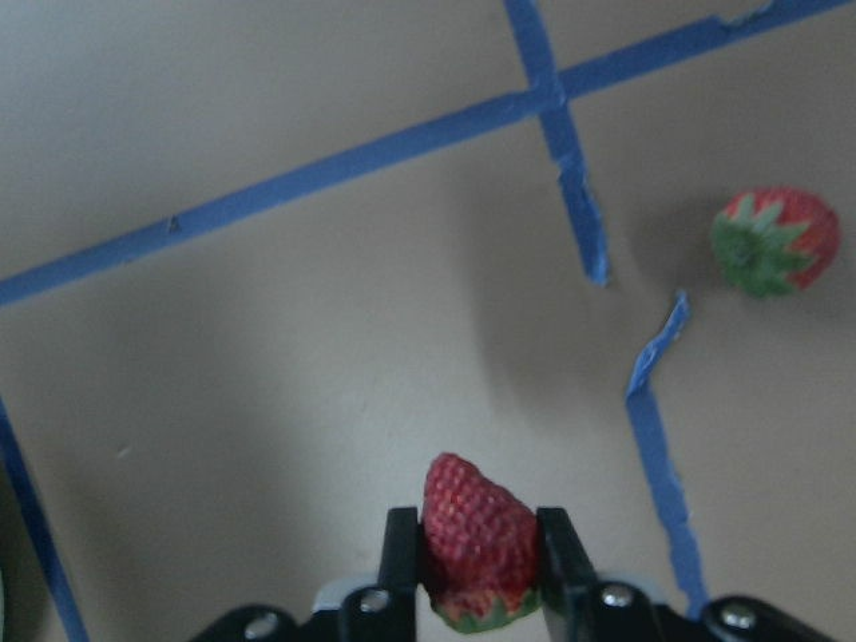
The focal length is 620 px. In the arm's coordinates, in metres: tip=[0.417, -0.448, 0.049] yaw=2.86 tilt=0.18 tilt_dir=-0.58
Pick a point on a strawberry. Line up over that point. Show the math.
Strawberry: at (478, 537)
Spot straight below the gripper: (477, 546)
Error right in the picture ≈ 0.003 m
Error up in the picture ≈ 0.011 m
Picture right, in the arm's axes = (cos(yaw), sin(yaw)) = (cos(2.86), sin(2.86)) = (-0.961, 0.278)
Picture up, in the arm's axes = (-sin(yaw), cos(yaw)) = (-0.278, -0.961)
Move = error right * picture right + error up * picture up = 0.003 * (-0.961, 0.278) + 0.011 * (-0.278, -0.961) = (-0.006, -0.010) m
New position = tip + move = (0.417, -0.448) + (-0.006, -0.010) = (0.411, -0.458) m
Distance to move = sqrt((-0.006)^2 + (-0.010)^2) = 0.012 m
Lined up already (within 0.02 m)? 0.012 < 0.02, so yes
